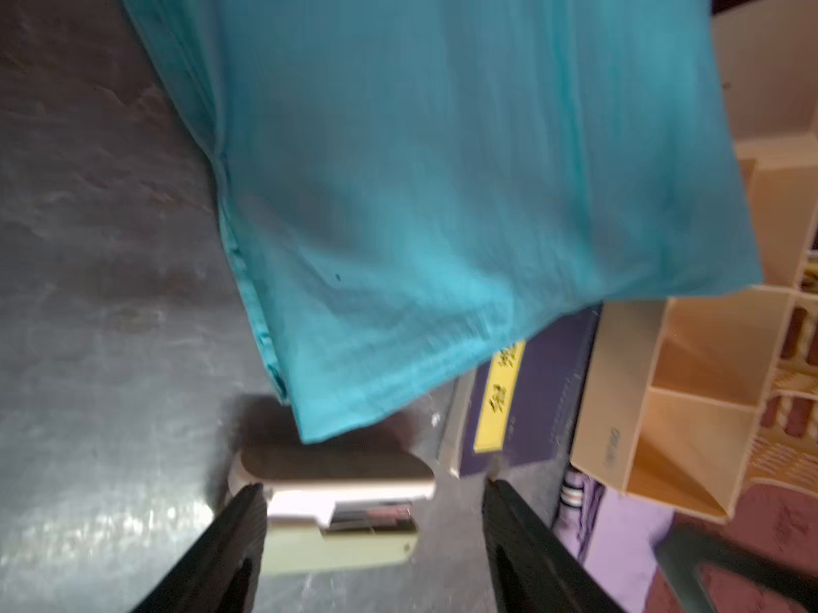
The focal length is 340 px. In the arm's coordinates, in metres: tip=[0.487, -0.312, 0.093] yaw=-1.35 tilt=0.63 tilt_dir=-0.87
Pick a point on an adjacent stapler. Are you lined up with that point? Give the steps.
Adjacent stapler: pixel (339, 477)
Where the gripper would land if lowered straight down: (315, 425)
Gap right in the picture ≈ 0.013 m
Gap up in the picture ≈ -0.030 m
Picture right, in the arm's axes = (cos(yaw), sin(yaw)) = (cos(-1.35), sin(-1.35)) = (0.219, -0.976)
Picture up, in the arm's axes = (-sin(yaw), cos(yaw)) = (0.976, 0.219)
Move = gap right * picture right + gap up * picture up = 0.013 * (0.219, -0.976) + (-0.030) * (0.976, 0.219) = (-0.026, -0.019) m
Goal = tip + move = (0.487, -0.312) + (-0.026, -0.019) = (0.461, -0.331) m
Distance to move = sqrt((-0.026)^2 + (-0.019)^2) = 0.032 m
Lined up (within 0.02 m)? 0.032 >= 0.02, so no
